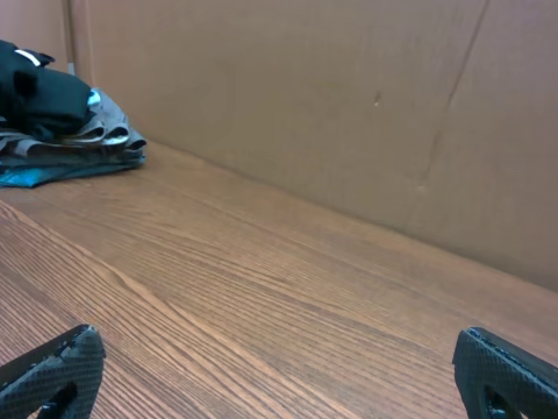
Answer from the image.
How far is the spot at column 258, row 251 from the spot at column 185, row 303? Use m. Number only. -> 0.141
The spot at column 395, row 239 — depth? Use m. Number only. -> 0.609
How far off is the spot at column 142, row 172 from whoever took this picture? Use m. Number only. -> 0.686
Need the farther of the spot at column 185, row 303 and the spot at column 353, row 296 from the camera. -> spot at column 353, row 296
What distance is the spot at column 258, row 251 from the camera at? Use m. Number only. -> 0.505
Tell me the distance between the spot at column 353, row 296 and the spot at column 395, row 239. Use m. Number only. -> 0.196
